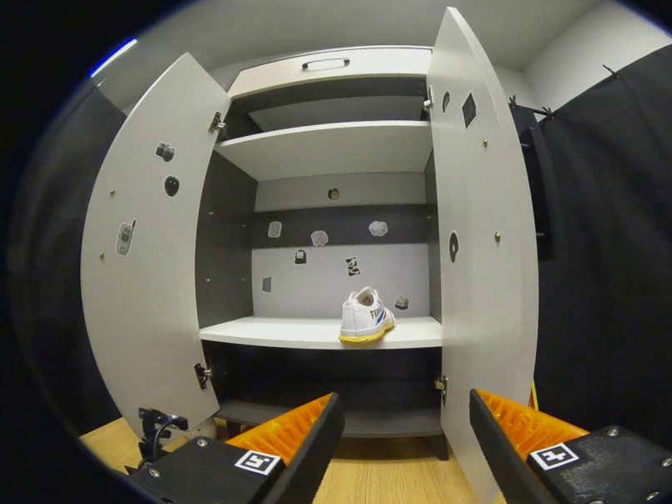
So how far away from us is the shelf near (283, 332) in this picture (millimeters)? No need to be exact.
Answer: 510
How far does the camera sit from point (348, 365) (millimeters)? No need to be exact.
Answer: 671
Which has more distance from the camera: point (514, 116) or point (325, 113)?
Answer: point (514, 116)
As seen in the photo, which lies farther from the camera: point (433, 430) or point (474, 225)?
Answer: point (433, 430)
